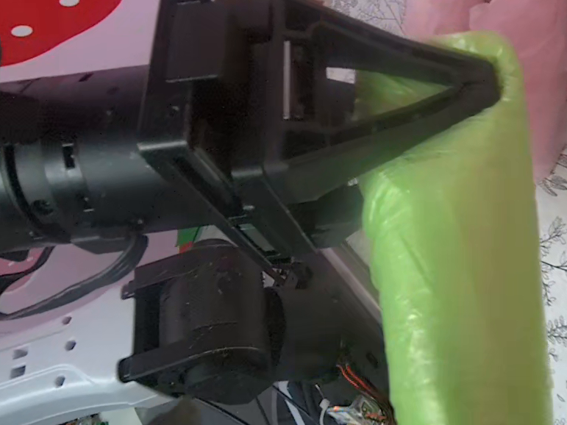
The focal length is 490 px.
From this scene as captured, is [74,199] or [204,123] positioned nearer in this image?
[204,123]

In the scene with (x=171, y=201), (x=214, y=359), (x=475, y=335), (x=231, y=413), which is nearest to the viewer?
(x=475, y=335)

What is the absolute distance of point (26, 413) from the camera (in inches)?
13.16

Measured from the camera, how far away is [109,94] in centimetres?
16.8

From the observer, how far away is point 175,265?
13.06 inches

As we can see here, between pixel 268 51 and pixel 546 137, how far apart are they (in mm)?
188

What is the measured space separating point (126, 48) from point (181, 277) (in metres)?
0.329

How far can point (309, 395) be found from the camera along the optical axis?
1.343ft

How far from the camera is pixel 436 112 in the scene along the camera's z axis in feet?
0.459

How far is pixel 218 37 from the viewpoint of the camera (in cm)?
14.2

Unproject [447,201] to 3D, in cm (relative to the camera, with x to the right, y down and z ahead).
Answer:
(4.7, -0.3, 13.5)

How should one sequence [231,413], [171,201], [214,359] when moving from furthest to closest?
[231,413] → [214,359] → [171,201]

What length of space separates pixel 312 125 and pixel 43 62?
48.3 cm

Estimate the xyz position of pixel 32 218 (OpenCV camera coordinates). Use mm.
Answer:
(-75, 0, 186)

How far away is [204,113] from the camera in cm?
14.4

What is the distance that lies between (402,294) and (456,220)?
0.98 inches

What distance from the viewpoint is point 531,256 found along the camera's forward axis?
0.430 ft

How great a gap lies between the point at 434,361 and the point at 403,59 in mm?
83

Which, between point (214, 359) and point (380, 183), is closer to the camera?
point (380, 183)

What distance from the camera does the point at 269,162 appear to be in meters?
0.139

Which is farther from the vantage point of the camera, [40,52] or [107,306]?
[40,52]

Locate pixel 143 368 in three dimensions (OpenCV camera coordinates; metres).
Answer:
(-0.070, 0.077, 0.310)

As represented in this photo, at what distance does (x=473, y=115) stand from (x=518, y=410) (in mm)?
79
